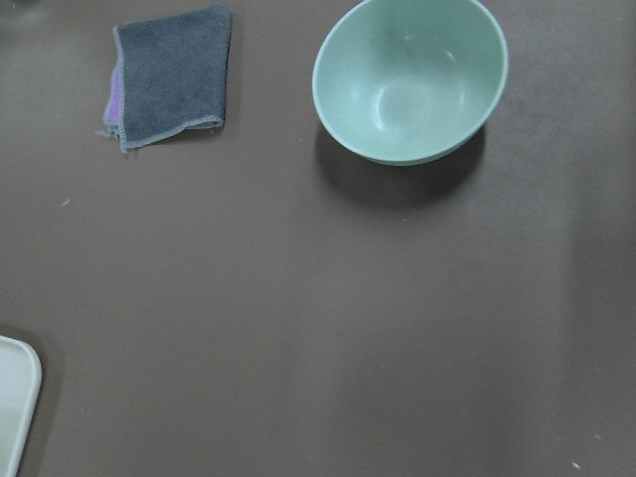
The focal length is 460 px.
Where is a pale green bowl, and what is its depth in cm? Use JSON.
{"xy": [407, 79], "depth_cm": 36.8}
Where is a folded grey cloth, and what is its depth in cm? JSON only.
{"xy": [169, 74], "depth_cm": 43.2}
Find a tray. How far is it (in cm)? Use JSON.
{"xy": [16, 397], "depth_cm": 41.9}
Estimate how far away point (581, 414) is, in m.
0.296
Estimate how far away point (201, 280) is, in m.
0.393
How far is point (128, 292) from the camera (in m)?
0.410
